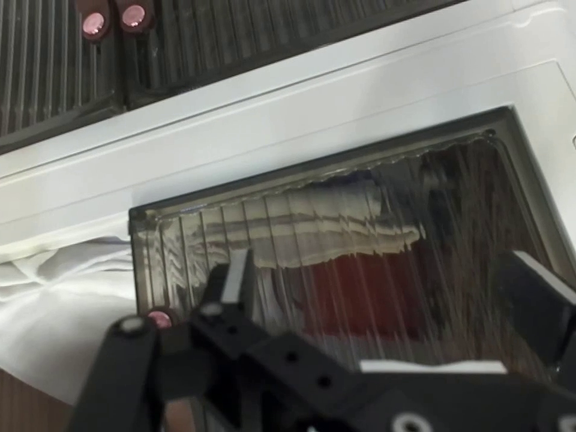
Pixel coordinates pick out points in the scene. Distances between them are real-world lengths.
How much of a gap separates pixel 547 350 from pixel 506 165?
0.322ft

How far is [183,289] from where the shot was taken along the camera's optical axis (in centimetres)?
23.6

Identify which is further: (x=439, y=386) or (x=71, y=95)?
(x=71, y=95)

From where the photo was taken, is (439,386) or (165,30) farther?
(165,30)

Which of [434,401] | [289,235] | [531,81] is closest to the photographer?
[434,401]

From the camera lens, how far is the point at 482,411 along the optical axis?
85 mm

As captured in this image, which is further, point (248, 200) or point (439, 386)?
point (248, 200)

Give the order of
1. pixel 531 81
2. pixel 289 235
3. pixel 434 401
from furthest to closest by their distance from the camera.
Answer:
pixel 289 235, pixel 531 81, pixel 434 401

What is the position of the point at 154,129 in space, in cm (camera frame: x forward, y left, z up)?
(24.2, 7.3, 4.8)

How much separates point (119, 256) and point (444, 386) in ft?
0.719

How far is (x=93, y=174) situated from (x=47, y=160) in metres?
0.035

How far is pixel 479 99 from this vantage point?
20.1cm

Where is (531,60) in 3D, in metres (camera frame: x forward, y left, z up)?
(0.203, -0.112, 0.072)

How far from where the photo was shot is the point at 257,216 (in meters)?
0.237

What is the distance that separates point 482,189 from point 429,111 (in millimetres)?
45

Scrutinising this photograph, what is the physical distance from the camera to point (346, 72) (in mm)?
216

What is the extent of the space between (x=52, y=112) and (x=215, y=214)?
124 millimetres

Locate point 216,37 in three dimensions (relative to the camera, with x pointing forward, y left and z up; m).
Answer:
(0.253, 0.041, 0.102)

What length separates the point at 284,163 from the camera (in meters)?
0.218

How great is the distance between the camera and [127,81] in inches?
10.29

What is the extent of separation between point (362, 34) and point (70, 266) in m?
0.209

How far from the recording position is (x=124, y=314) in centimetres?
32.8

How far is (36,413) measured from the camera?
39.9cm
